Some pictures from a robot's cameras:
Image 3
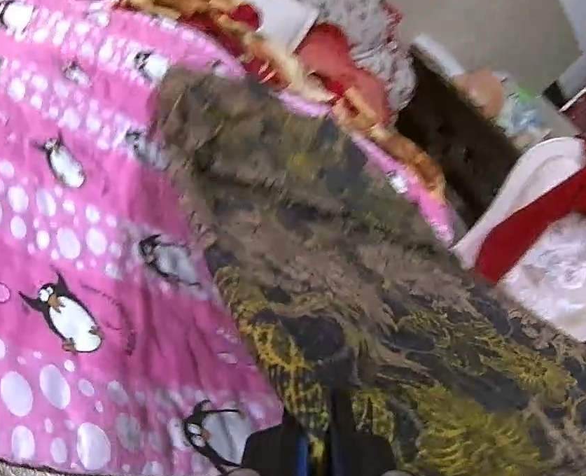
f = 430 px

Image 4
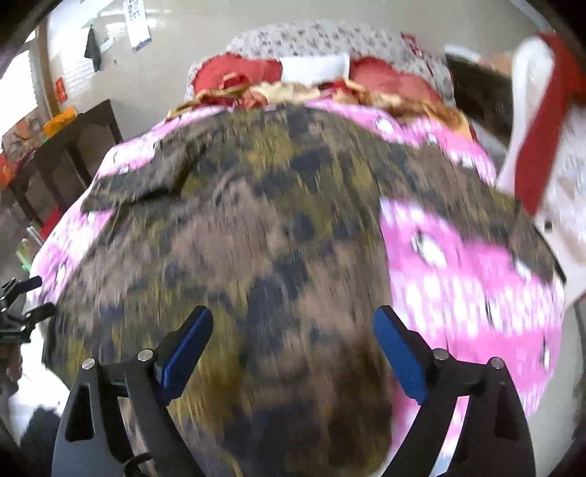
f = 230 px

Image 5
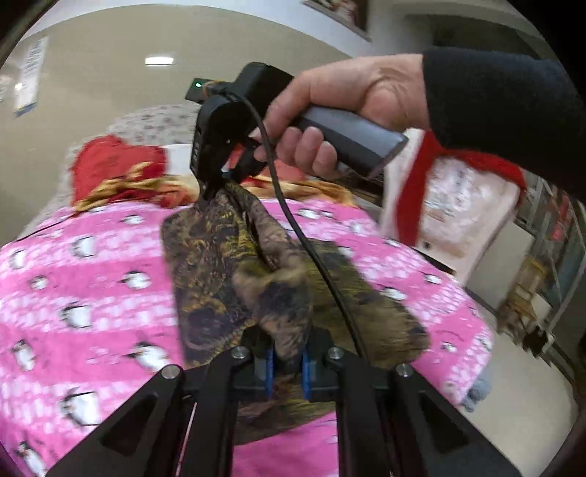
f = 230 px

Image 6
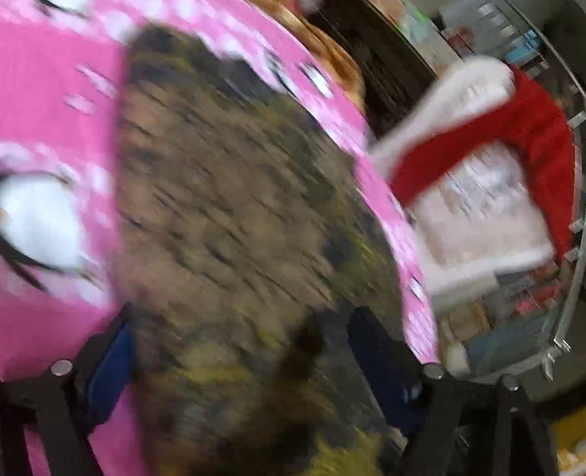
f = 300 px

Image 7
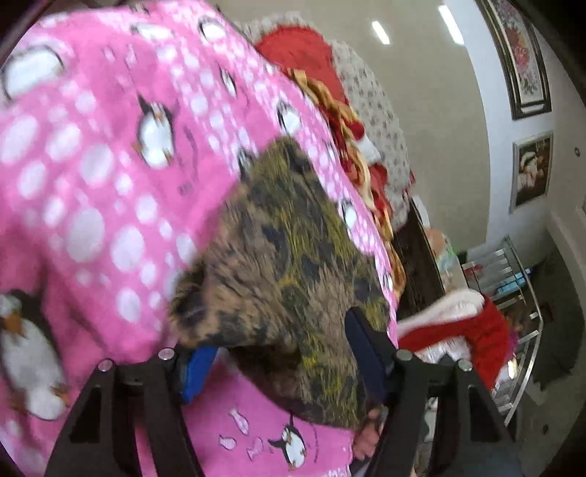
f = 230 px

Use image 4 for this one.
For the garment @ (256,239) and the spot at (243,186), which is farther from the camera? The spot at (243,186).
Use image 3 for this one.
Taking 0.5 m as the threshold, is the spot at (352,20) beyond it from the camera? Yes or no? Yes.
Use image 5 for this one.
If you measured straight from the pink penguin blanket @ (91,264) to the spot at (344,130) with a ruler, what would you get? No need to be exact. 0.39 m.
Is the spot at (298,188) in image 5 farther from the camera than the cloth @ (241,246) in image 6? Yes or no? Yes.
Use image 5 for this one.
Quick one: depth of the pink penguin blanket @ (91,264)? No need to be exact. 0.27 m.
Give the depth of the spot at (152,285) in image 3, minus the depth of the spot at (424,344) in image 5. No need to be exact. 0.07 m.
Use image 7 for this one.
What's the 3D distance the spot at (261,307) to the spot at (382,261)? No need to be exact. 0.38 m.
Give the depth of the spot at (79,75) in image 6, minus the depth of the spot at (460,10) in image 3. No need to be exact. -1.55 m.
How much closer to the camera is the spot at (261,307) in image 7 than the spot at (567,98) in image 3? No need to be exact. 2.15 m.
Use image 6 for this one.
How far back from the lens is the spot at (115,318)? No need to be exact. 0.08 m.
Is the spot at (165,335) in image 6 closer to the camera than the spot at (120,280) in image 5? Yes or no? Yes.
